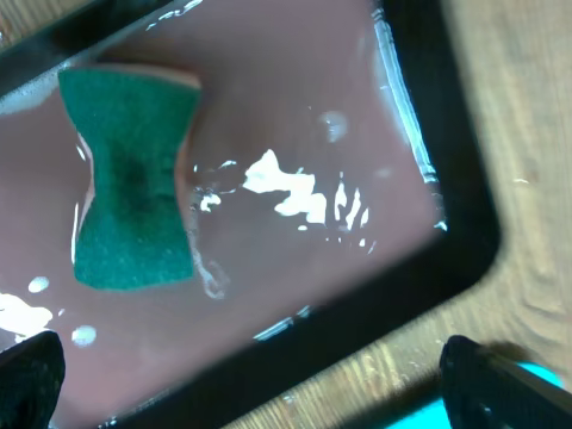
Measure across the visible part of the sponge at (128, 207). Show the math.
Real size ≈ 8.9 cm
Endpoints: (128, 73), (128, 290)
Size in pixels = 290 - 73 = 217 px
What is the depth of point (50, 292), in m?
0.19
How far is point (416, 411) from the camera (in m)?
0.27
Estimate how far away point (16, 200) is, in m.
0.17
